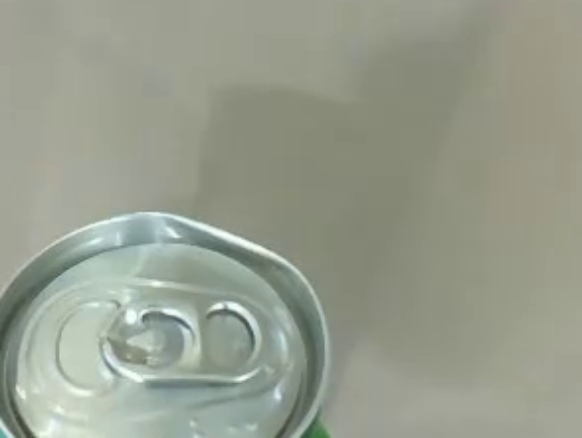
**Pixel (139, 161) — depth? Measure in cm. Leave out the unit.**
19.6

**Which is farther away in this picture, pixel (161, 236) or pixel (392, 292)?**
pixel (392, 292)

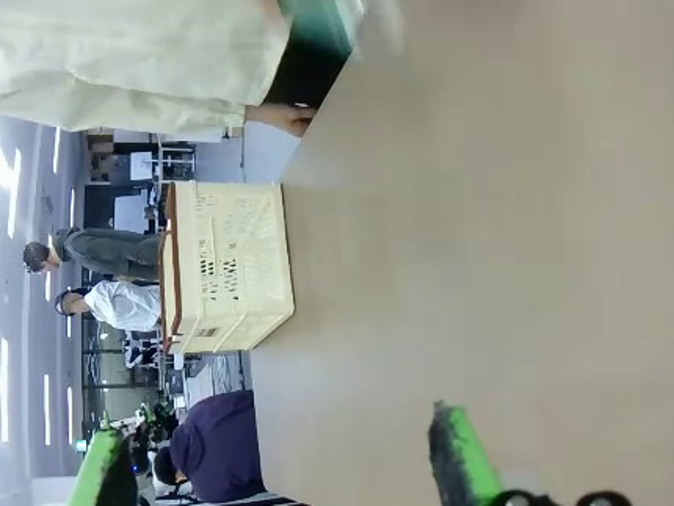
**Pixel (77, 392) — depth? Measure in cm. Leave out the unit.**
465.6

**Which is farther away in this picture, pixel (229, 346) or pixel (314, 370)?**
pixel (229, 346)

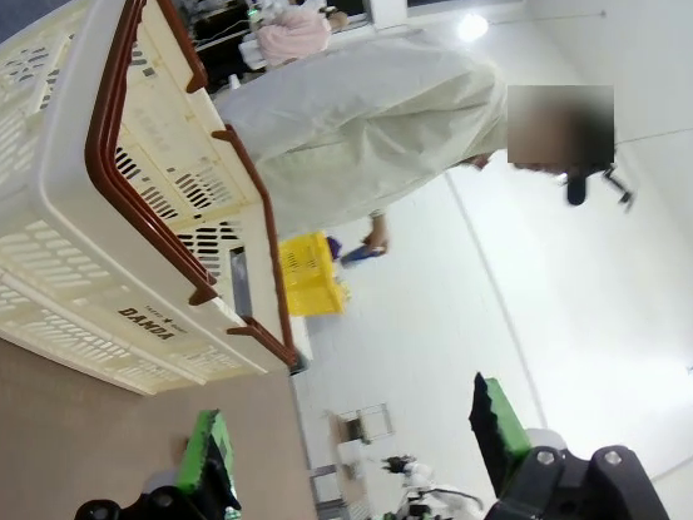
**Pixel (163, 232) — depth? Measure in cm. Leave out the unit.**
24.9

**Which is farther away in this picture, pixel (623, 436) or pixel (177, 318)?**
pixel (623, 436)

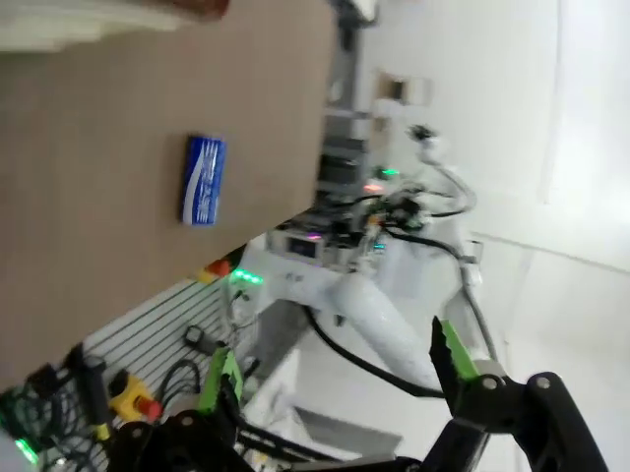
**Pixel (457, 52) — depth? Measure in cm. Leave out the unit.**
354.2

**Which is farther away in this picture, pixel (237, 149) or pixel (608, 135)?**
pixel (608, 135)

